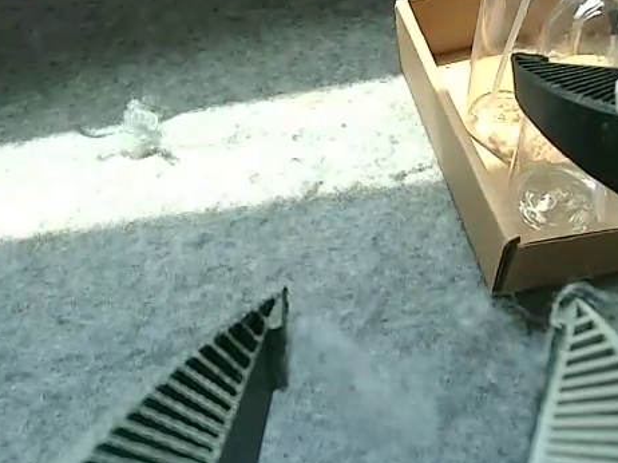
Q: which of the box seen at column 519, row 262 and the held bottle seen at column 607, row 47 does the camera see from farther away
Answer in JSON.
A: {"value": "box"}
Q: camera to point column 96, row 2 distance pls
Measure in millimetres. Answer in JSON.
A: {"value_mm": 393}
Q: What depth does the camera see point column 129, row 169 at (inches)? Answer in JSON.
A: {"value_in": 12.2}
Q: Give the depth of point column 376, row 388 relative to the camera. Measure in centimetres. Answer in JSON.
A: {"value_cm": 23.4}
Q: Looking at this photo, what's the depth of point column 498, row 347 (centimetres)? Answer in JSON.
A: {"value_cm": 23.8}
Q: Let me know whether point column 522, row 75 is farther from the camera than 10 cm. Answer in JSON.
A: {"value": true}
